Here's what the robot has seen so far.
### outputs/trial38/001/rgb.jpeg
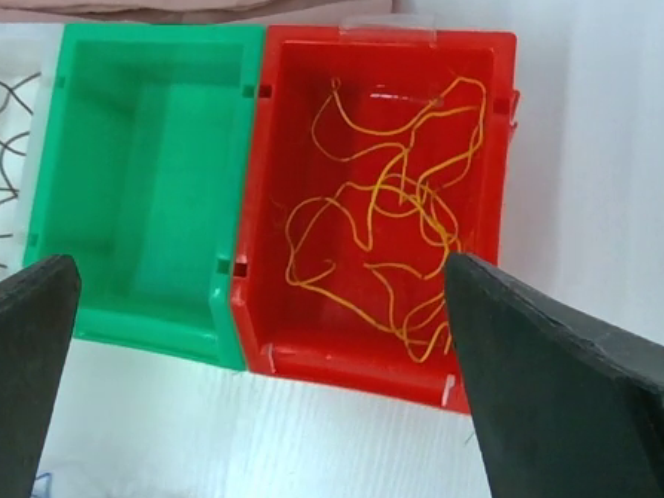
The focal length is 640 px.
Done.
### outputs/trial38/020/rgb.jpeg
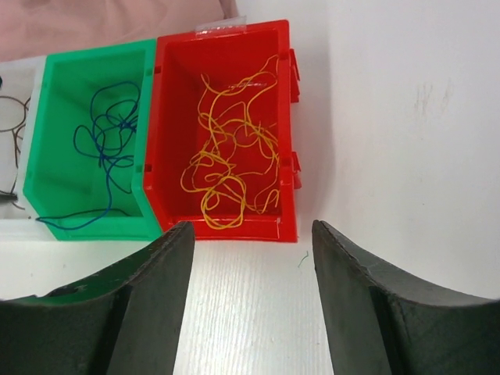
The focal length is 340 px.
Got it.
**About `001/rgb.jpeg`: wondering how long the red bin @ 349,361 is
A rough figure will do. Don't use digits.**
eighteen centimetres

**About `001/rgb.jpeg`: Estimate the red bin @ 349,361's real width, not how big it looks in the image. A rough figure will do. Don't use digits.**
twelve centimetres

